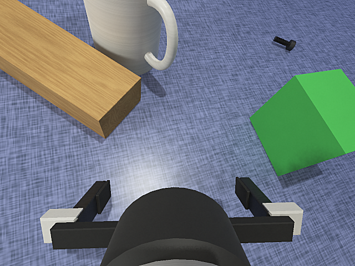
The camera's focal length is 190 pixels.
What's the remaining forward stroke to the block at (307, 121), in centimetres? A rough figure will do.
About 3 cm, forward only.
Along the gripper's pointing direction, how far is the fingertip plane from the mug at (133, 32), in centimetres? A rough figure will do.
6 cm forward.
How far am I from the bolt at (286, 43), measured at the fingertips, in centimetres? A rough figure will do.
It measures 29 cm.
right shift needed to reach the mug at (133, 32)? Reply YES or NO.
NO
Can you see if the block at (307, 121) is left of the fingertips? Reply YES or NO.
NO
